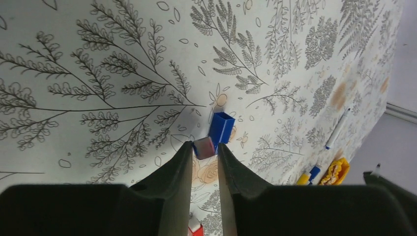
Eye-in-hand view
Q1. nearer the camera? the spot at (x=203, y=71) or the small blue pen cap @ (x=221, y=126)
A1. spot at (x=203, y=71)

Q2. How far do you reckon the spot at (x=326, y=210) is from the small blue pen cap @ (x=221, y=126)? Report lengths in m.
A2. 0.129

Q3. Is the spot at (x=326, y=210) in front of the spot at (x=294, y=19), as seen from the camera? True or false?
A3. True

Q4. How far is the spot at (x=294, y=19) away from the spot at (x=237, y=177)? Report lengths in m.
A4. 0.153

